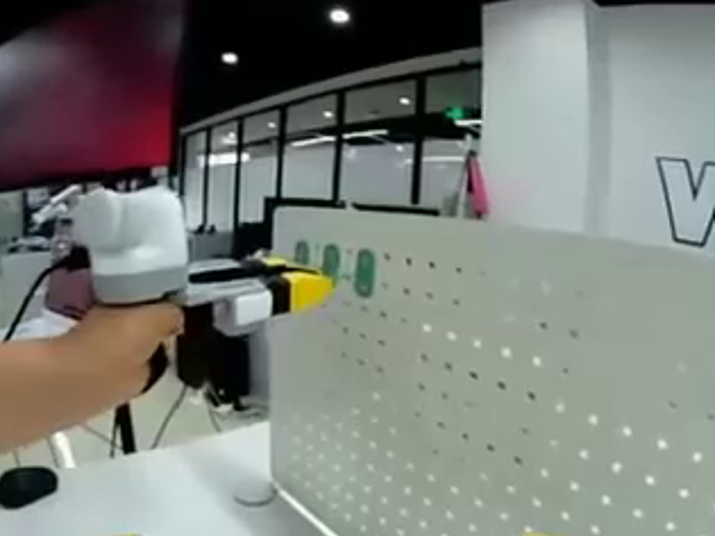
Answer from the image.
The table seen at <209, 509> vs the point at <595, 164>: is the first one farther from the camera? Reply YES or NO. NO
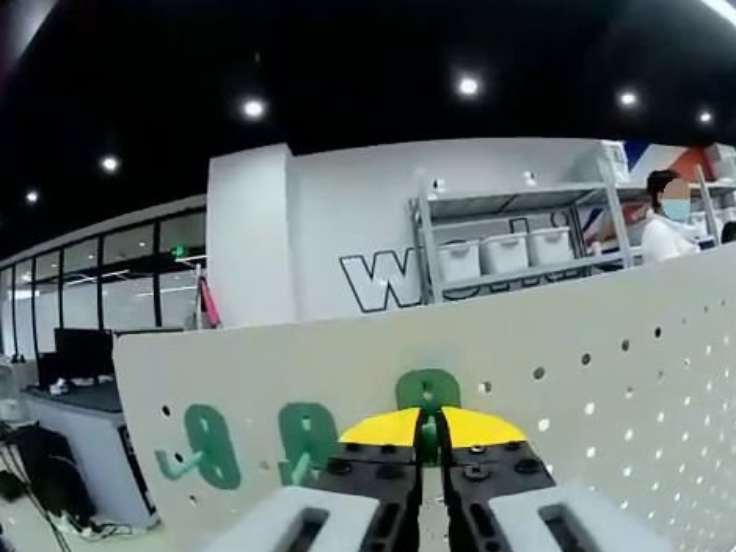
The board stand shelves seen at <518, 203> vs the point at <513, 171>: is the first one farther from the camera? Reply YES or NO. NO
